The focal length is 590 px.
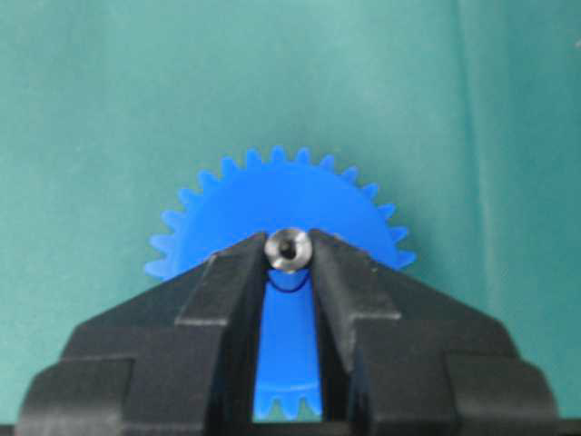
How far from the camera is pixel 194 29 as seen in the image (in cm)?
25.7

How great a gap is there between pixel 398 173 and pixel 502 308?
0.229ft

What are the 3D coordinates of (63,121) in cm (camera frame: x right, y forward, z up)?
(-9.2, 24.3, 4.3)

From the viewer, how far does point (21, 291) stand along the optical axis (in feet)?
0.74

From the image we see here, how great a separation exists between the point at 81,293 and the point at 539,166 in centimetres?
19.8

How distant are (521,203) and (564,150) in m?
0.03

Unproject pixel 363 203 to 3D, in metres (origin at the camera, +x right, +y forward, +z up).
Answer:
(0.027, 0.209, 0.008)

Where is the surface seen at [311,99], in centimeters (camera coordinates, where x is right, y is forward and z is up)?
(1.1, 25.4, 5.5)

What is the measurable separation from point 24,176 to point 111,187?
0.03 m

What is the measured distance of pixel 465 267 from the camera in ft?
0.80

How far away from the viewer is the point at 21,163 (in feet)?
0.78

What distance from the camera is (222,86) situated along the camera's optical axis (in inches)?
9.93

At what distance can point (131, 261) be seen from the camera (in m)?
0.23

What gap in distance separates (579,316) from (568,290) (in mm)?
11

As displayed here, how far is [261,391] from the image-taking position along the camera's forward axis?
200 mm

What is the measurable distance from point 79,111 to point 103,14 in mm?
46

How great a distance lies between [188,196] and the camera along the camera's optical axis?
0.689ft

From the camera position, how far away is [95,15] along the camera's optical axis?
254 mm
